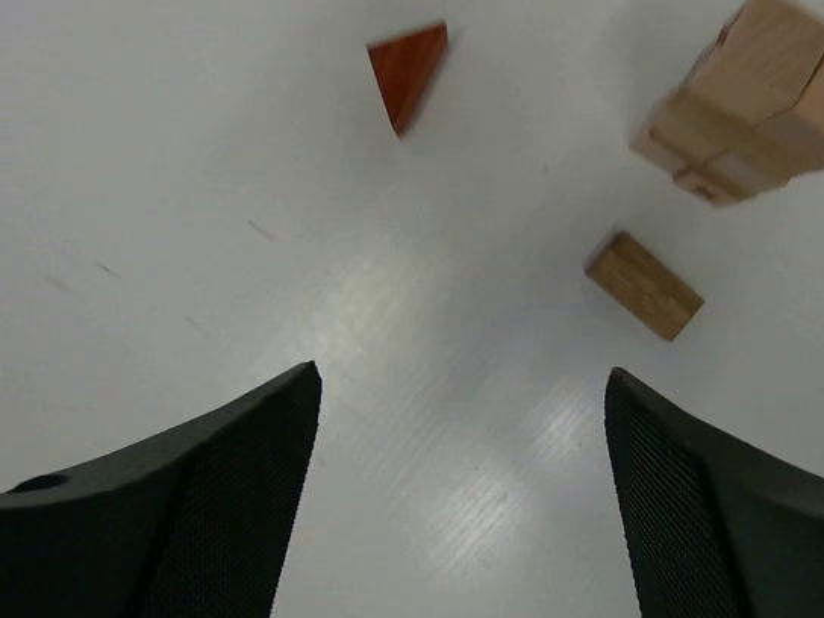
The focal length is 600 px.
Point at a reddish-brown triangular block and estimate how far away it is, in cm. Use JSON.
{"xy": [405, 61], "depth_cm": 29.2}
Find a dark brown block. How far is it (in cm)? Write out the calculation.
Location: (624, 268)
Edges: (603, 251), (687, 323)
Apparent span = √((687 - 603)² + (323 - 251)²) = 111 px
Physical span ≈ 6.0 cm
Depth = focal length × physical span / apparent span = 600 × 6.0 / 111 = 32.4 cm
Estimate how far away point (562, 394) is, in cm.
33.3
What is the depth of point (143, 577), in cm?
7.5
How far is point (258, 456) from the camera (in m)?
0.111
